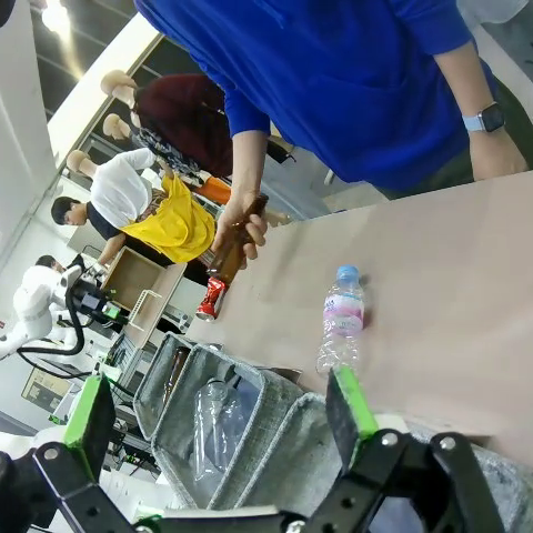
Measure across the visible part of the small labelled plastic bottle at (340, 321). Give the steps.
True size ≈ 5.2 cm
Opposite edges: (323, 319), (362, 324)
Size in the image = √((362 − 323)² + (324 − 319)²) = 39 px
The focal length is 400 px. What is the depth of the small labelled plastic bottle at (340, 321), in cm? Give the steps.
Distance = focal length × true size / size in the image = 400 × 5.2 / 39 = 53.3 cm
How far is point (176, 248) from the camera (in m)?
2.60
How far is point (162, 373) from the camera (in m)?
1.04
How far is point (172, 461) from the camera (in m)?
0.65
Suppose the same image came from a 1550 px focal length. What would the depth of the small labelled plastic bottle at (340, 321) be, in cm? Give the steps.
Distance = focal length × true size / size in the image = 1550 × 5.2 / 39 = 206.7 cm
